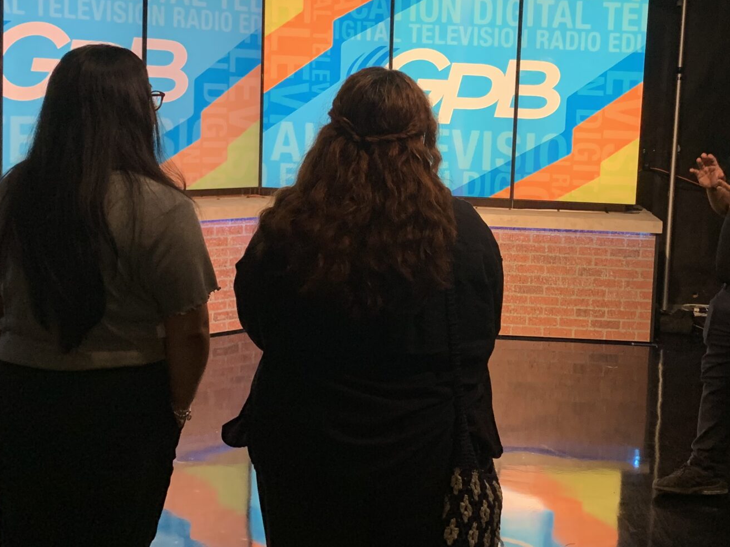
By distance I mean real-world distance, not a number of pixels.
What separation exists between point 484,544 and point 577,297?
495cm

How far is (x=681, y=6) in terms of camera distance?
7.03m

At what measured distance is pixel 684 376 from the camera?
5971 mm

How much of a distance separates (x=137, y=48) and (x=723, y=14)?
402cm

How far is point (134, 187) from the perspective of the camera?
213 cm

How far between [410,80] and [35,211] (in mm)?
789

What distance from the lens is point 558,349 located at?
6.53 meters

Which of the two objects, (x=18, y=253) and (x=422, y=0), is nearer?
(x=18, y=253)

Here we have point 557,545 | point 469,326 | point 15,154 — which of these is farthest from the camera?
point 15,154

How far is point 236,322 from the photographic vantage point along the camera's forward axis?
673cm

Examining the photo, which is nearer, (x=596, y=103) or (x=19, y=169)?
(x=19, y=169)

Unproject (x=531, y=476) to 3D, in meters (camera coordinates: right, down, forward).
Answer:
(0.70, 0.85, 4.34)

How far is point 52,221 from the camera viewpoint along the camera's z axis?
6.88ft

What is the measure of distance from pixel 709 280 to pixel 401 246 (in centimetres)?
607

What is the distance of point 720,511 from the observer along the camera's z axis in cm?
395

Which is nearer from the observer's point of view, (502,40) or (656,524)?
(656,524)

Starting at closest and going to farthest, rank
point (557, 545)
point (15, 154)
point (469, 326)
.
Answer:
1. point (469, 326)
2. point (557, 545)
3. point (15, 154)

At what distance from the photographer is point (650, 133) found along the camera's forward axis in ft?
24.0

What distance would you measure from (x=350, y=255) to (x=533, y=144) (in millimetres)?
5443

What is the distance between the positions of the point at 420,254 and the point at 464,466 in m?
0.40

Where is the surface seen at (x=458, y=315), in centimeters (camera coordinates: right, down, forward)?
(17, 7, 183)

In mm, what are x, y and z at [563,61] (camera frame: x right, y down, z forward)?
(1345, -1444, 6881)

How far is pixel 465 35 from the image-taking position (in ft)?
22.8
